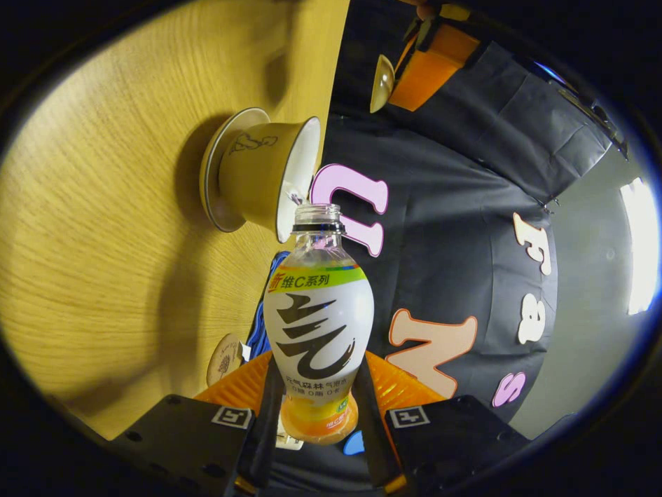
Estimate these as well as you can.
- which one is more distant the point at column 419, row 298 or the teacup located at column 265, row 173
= point at column 419, row 298
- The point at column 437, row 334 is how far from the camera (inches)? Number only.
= 24.6
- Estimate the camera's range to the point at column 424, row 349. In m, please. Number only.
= 0.607
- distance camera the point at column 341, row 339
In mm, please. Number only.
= 97
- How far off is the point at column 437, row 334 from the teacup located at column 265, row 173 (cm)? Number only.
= 74.5
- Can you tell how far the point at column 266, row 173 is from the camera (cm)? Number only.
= 7.9
